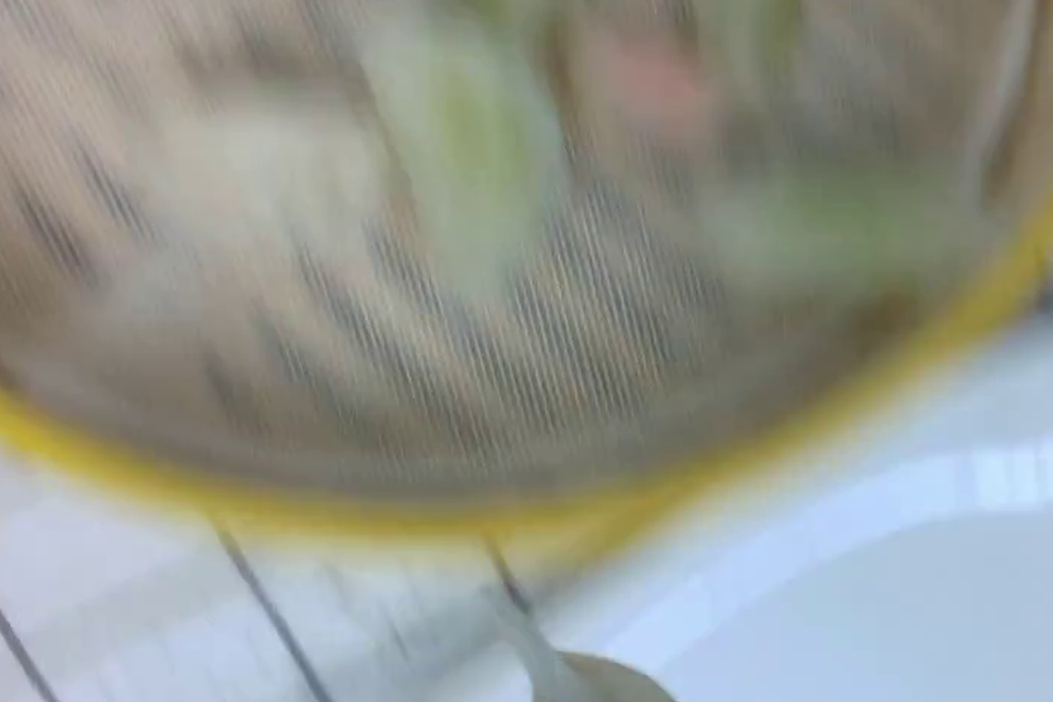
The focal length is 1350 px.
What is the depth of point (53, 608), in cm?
27.5
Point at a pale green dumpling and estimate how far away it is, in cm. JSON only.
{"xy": [461, 96], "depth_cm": 24.1}
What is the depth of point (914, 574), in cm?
29.8
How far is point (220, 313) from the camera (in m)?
0.244
